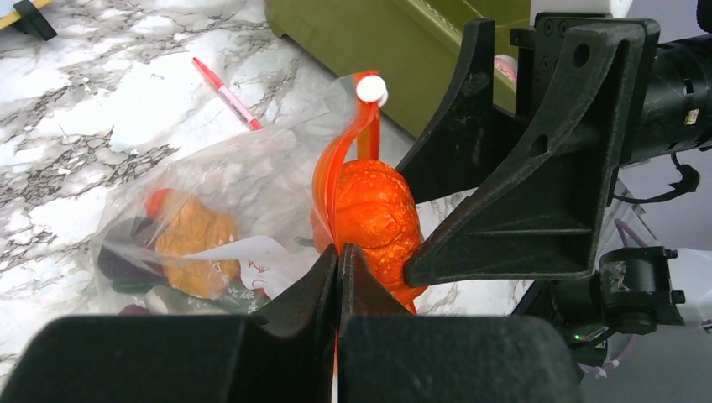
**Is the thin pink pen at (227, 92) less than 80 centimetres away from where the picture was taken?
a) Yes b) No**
a

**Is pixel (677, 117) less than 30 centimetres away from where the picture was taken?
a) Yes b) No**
a

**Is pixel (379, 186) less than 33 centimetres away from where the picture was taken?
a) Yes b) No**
a

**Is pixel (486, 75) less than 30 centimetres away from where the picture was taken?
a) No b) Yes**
b

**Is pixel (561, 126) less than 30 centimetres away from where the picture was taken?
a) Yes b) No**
a

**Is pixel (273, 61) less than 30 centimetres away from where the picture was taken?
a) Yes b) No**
b

